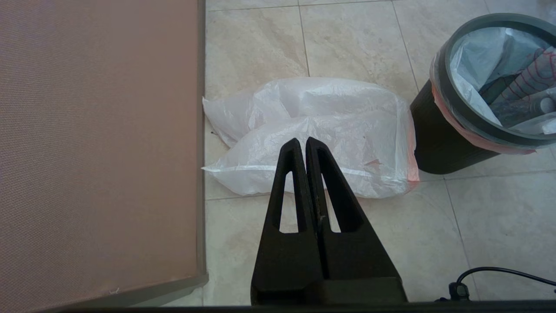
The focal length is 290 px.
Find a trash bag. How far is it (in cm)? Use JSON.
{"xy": [346, 112], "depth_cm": 68.2}
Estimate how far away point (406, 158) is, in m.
0.589
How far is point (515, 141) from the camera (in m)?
0.458
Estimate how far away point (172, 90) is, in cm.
59.8
